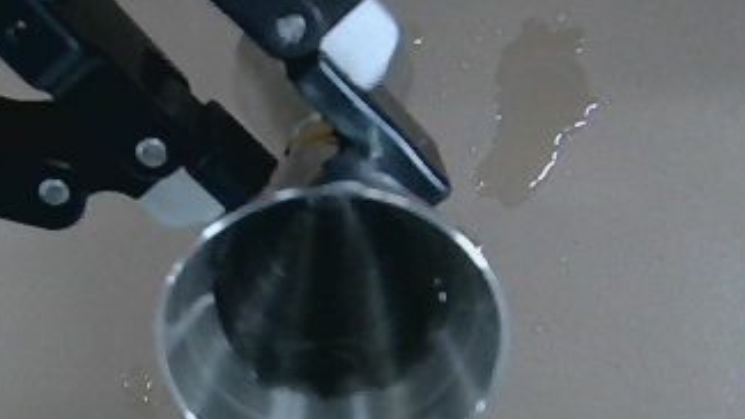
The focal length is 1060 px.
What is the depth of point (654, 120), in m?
0.354
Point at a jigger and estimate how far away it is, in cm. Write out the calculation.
Location: (336, 337)
Opposite edges: (176, 400), (489, 266)
Span in pixels = √((489 - 176)² + (400 - 266)²) = 340 px
True span ≈ 4.8 cm
Depth = focal length × true span / span in pixels = 1060 × 4.8 / 340 = 15.0 cm
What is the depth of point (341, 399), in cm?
16.5
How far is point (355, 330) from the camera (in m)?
0.166
